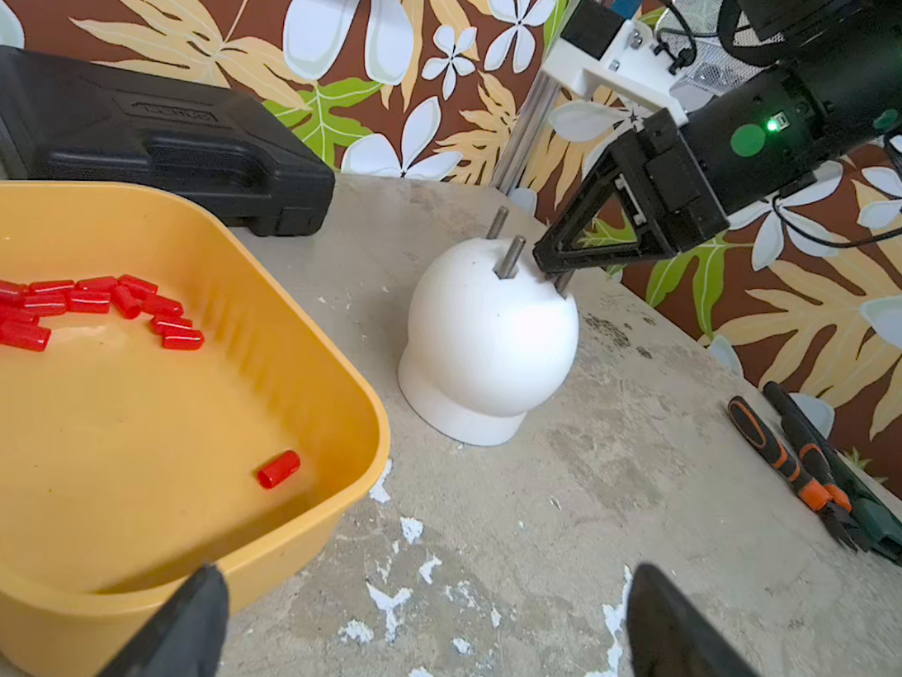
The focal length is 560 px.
Query: What is the projected distance from the fingertips to the black case at (78, 118) along the approach direction?
A. 168.5 centimeters
B. 33.6 centimeters
C. 57.5 centimeters
D. 98.4 centimeters
Result: B.
Query: In the camera on the hand, the black case at (78, 118) is how much up or down from the gripper center line?
Result: 0.8 centimeters up.
Query: Where does the black case at (78, 118) sit, left or right, with respect to the gripper?
A. right
B. left
Result: B.
Query: how far to the yellow tub at (106, 489) from the fingertips
A. 31.5 centimeters
B. 21.7 centimeters
Result: B.
